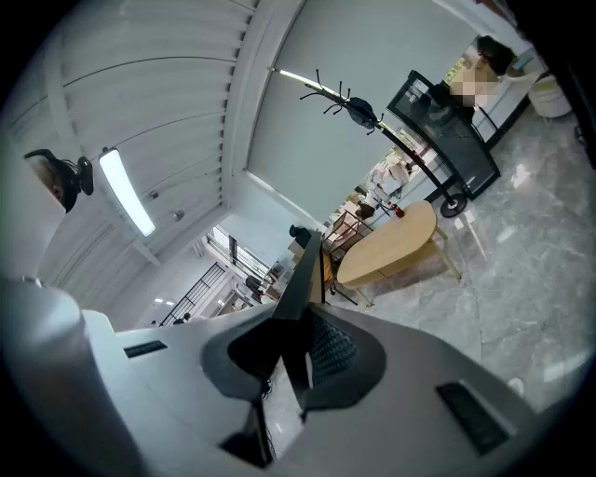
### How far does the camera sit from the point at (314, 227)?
Around 2403 millimeters

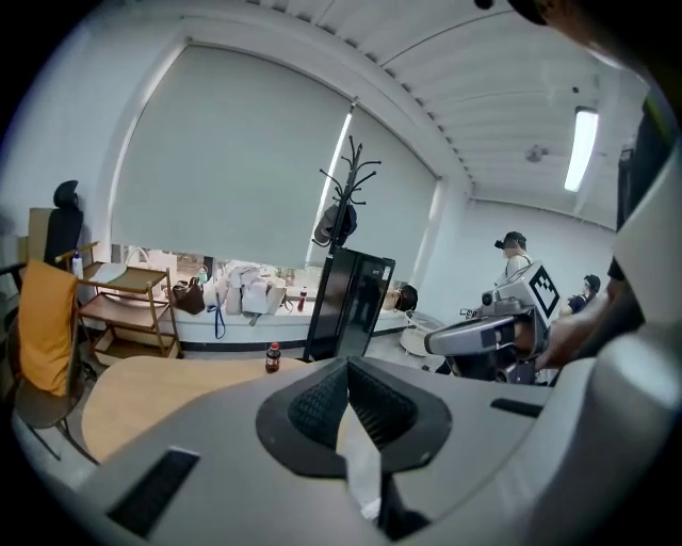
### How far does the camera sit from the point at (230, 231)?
Around 1070 millimeters

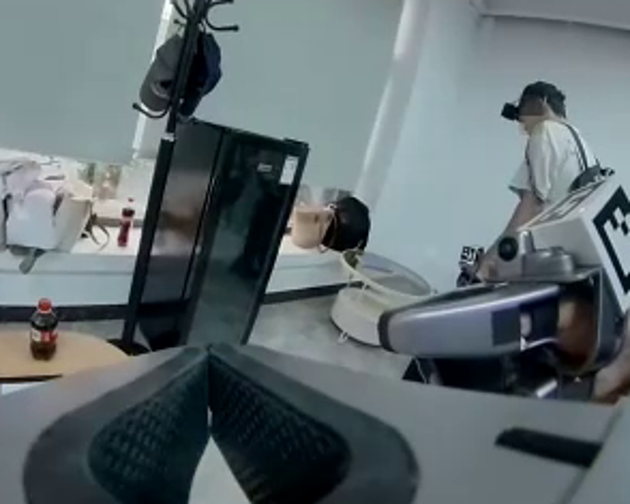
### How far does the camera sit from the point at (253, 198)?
Around 1124 millimeters

